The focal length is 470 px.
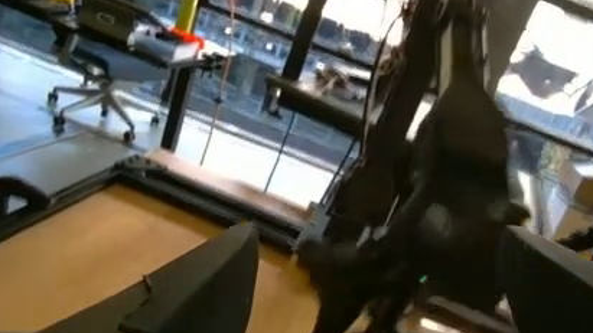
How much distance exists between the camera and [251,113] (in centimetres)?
360.6

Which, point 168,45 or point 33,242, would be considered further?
point 168,45

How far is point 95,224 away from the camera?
0.655 meters

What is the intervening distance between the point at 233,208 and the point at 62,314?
0.333 m

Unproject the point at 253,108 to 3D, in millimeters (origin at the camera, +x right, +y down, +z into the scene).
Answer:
(-321, -439, 3598)

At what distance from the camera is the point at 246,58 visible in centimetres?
354.5

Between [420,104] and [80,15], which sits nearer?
[420,104]

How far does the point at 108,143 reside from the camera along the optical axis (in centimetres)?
302.4

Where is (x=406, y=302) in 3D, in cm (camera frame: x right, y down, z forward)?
(9.4, 11.6, 39.1)

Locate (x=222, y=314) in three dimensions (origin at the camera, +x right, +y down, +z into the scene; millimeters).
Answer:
(-13, 26, 84)

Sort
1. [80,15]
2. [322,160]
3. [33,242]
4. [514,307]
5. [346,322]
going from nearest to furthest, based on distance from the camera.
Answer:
[514,307] < [346,322] < [33,242] < [80,15] < [322,160]

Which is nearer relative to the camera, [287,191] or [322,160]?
[287,191]

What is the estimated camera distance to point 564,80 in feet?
10.380

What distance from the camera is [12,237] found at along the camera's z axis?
22.83 inches

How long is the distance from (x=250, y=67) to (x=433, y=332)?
310.7 cm

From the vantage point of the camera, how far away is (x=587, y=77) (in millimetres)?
3124

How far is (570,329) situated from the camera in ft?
0.243

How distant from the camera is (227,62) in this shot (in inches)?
101.24

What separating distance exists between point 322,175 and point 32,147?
5.818ft

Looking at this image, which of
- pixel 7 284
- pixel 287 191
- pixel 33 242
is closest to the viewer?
pixel 7 284

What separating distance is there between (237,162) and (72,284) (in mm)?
2582

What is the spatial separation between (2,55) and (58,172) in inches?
74.04

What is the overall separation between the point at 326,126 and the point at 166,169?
45.9 centimetres
